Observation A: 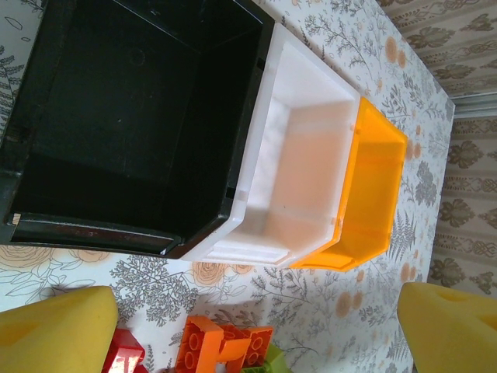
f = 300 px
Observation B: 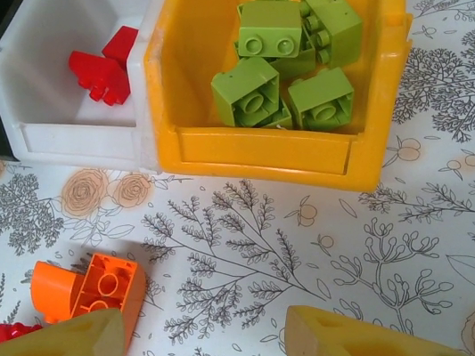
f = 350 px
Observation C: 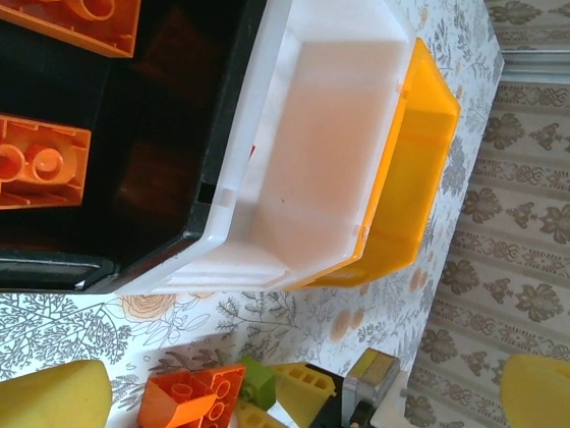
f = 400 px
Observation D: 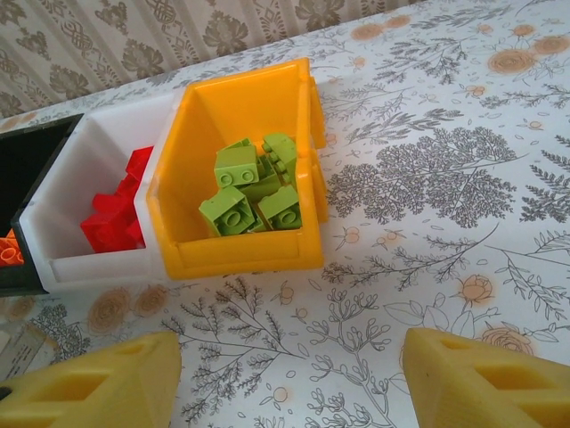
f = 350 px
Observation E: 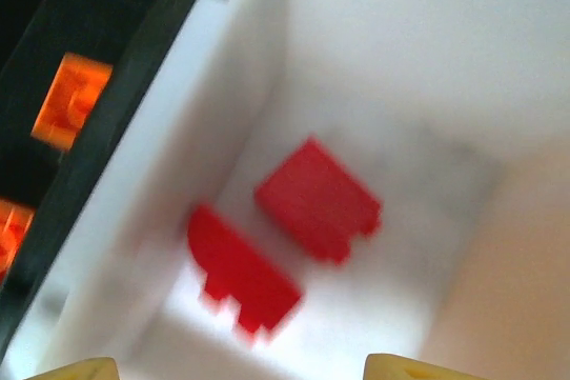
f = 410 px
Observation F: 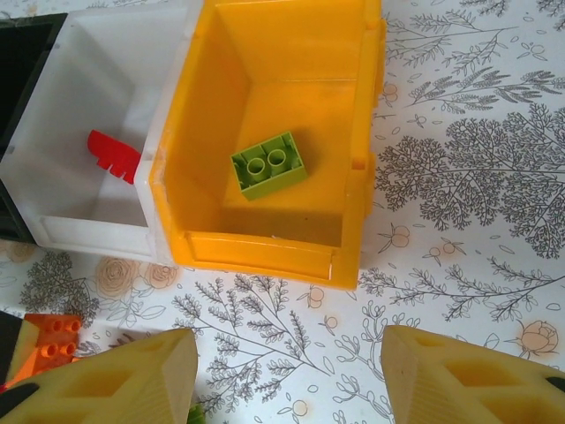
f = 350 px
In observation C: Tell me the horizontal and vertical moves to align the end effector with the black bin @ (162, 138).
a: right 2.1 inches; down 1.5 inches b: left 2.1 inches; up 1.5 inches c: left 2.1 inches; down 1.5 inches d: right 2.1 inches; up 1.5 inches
b
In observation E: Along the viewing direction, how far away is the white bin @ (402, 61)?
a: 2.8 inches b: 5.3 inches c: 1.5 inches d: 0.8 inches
b
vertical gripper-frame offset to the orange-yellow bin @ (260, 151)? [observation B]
Up 0.5 inches.
